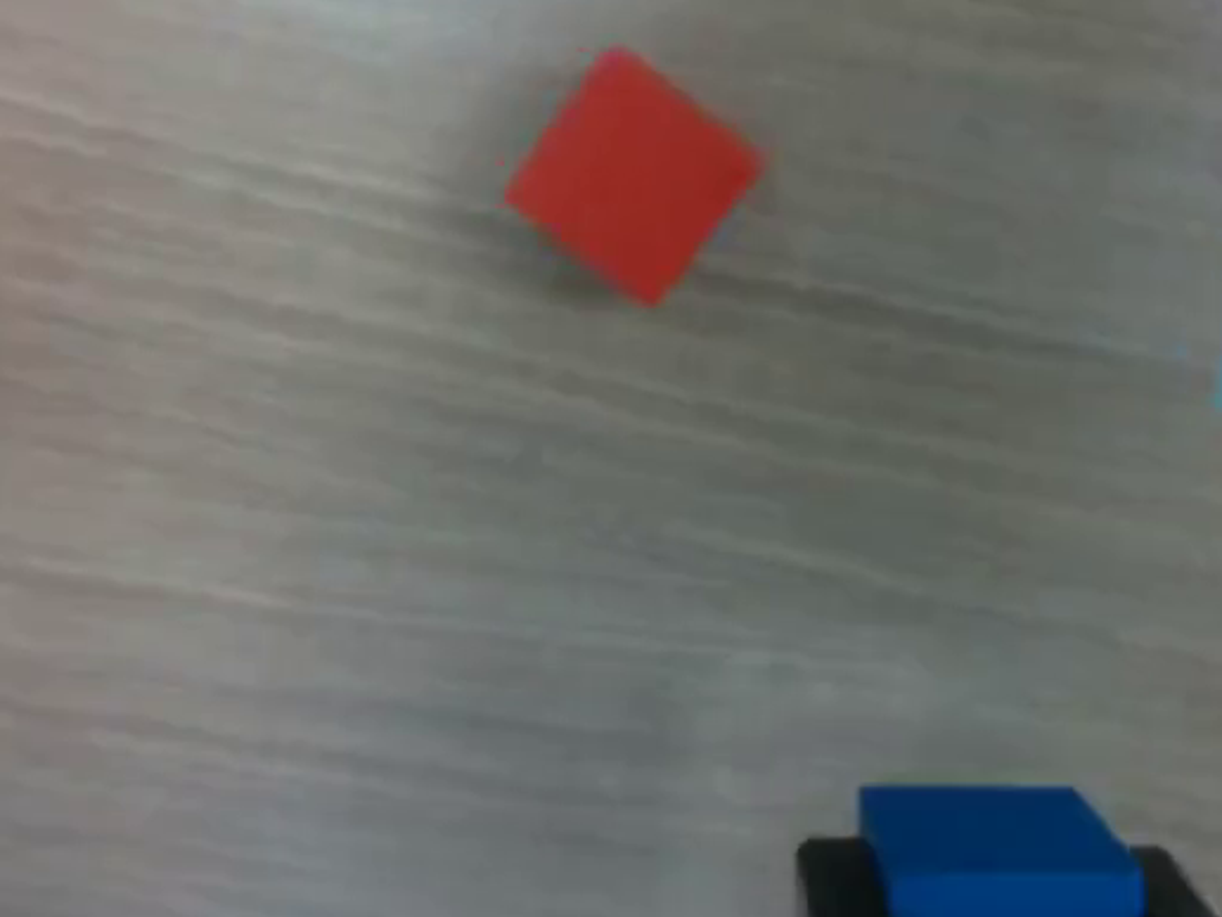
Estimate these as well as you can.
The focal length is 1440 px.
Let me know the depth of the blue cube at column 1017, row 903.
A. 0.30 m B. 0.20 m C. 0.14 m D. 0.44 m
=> C
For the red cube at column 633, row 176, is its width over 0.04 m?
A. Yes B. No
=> B
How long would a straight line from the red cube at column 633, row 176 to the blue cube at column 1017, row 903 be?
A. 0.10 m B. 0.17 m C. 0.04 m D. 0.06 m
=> A
